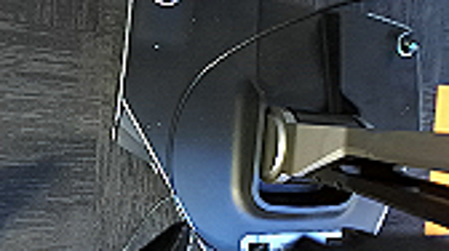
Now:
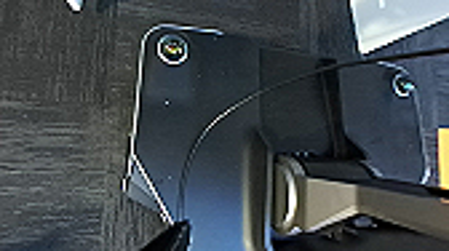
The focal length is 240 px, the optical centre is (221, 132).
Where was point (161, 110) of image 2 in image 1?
[151, 54]
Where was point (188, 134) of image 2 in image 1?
[179, 81]
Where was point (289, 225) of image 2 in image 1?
[277, 173]
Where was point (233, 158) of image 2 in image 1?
[225, 108]
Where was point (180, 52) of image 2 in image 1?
out of view
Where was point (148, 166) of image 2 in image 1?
[137, 111]
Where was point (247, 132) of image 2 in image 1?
[240, 82]
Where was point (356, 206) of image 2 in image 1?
[344, 148]
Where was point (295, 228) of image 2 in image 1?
[282, 175]
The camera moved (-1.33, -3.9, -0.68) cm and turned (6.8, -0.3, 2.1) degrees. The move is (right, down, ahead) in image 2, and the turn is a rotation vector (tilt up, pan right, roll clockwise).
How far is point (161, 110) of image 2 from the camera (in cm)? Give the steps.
Same point in image 1: (151, 54)
Lens distortion: small
With the camera's turn undone = (151, 54) rotated by (-6.8, 0.3, -2.1) degrees = (152, 87)
Parallax in y = 87 - 110 = -23 px
Pixels from centre = 87 - 132 = -45 px
Depth = (focal length · move down - pixels from centre · move ahead) / parallax = (240 · (-3.9) - (-45) · (-0.68)) / (-23) = (-936 - 30.6) / (-23) = -966.6 / (-23) = 42.0 cm
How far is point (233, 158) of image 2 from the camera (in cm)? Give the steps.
Same point in image 1: (225, 108)
Lens distortion: small
With the camera's turn undone = (225, 108) rotated by (-6.8, 0.3, -2.1) degrees = (226, 136)
Parallax in y = 136 - 158 = -22 px
Pixels from centre = 136 - 132 = 4 px
Depth = (focal length · move down - pixels from centre · move ahead) / parallax = (240 · (-3.9) - 4 · (-0.68)) / (-22) = (-936 - (-2.72)) / (-22) = -933.28 / (-22) = 42.4 cm
